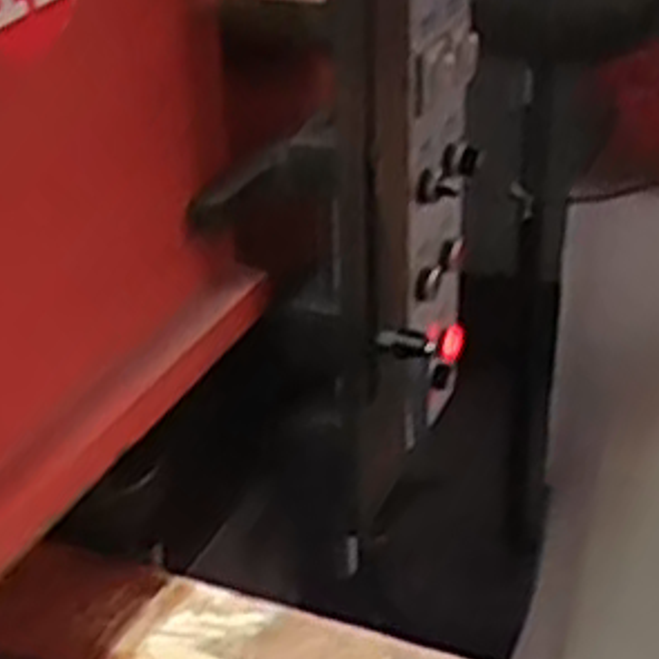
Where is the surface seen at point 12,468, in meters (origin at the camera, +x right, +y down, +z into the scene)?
(-0.174, 0.076, 0.691)

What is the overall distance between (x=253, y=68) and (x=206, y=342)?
0.26 meters

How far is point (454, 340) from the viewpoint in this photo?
115.5cm

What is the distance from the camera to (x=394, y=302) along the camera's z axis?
1.01 metres

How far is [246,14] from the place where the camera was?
98.7 centimetres

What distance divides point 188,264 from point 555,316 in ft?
5.26

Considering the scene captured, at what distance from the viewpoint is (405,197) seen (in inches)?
39.32

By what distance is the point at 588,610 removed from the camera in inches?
73.43

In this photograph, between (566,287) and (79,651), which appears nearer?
(79,651)

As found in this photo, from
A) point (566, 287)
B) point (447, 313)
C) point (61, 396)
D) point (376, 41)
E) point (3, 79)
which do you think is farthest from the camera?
point (566, 287)

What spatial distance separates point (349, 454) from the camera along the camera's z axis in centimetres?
102.2

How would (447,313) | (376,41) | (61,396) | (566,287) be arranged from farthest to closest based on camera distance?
(566,287), (447,313), (376,41), (61,396)

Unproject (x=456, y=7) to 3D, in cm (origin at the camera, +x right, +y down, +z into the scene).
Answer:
(10.6, -26.7, 104.9)

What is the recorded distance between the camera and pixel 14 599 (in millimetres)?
796

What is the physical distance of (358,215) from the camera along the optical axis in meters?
0.91

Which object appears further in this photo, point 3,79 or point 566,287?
point 566,287

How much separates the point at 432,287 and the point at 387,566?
3.707ft

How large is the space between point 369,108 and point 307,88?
0.07 m

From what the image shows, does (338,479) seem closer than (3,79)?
No

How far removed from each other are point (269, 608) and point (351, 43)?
15.90 inches

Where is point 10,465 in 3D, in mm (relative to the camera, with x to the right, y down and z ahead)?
(-175, 75, 690)

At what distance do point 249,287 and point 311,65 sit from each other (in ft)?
0.60

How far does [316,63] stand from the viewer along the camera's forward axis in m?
0.95
